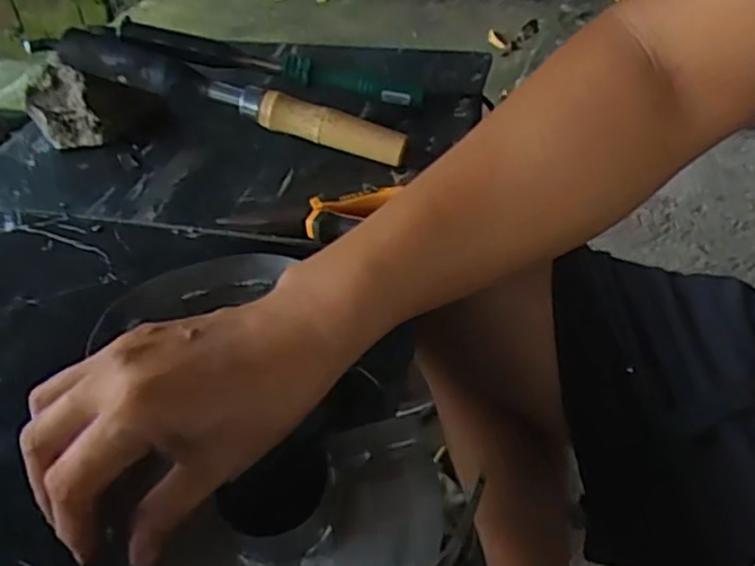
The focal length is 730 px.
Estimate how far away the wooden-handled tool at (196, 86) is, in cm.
59.5
